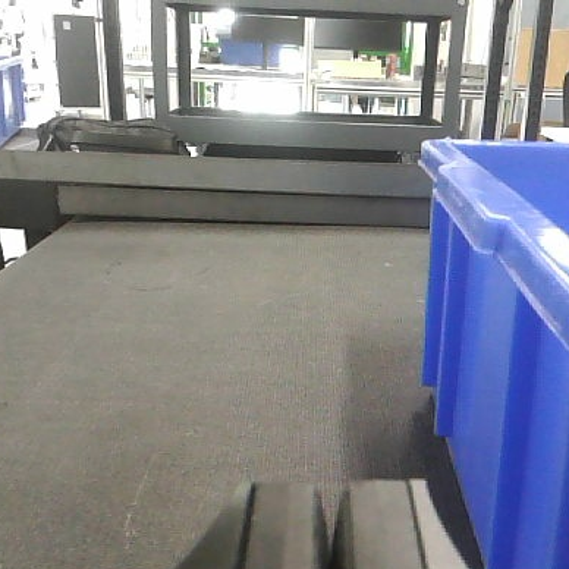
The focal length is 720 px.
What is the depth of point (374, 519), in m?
0.09
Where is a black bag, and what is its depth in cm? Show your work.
Pixel: (62, 132)
Edges: (37, 132), (176, 137)
Size in pixels = √((176 − 37)² + (137 − 132)²) = 139 px
Actual size ≈ 24.4 cm
Depth = focal length × actual size ÷ size in pixels = 720 × 24.4 ÷ 139 = 126.4 cm
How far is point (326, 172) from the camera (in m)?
0.94
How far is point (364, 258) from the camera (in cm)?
83.0
